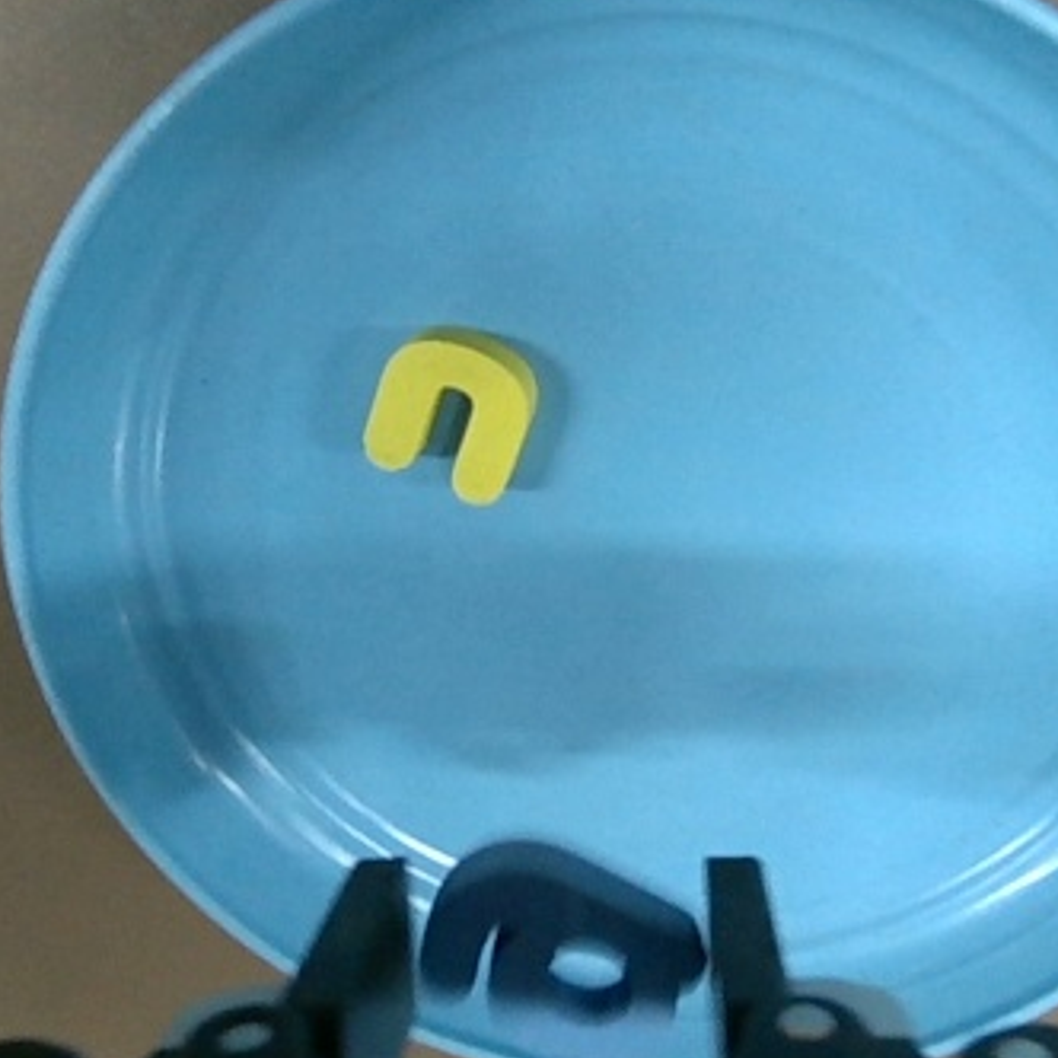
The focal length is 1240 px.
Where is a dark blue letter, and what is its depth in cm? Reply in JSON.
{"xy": [552, 944], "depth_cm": 17.7}
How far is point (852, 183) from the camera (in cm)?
17.4
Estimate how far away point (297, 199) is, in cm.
17.9
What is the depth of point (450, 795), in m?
0.221
